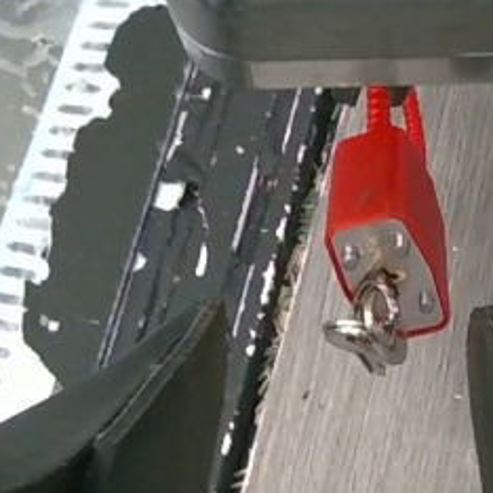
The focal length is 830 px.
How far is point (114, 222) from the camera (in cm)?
34.5
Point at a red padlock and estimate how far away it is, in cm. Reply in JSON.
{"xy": [384, 218], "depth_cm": 15.4}
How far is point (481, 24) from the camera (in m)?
0.063
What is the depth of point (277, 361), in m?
0.314
